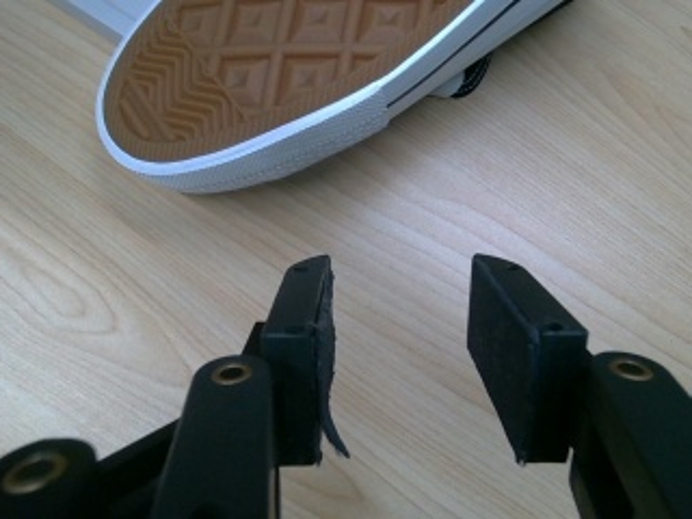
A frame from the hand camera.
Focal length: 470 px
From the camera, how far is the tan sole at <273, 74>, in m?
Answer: 0.160 m
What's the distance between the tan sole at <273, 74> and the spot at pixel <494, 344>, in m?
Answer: 0.118 m
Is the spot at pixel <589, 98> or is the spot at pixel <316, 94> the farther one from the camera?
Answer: the spot at pixel <589, 98>
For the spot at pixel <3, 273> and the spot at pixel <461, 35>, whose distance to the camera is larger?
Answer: the spot at pixel <3, 273>
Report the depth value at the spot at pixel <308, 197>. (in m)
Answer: 0.206 m
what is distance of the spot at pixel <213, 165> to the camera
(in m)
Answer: 0.159 m
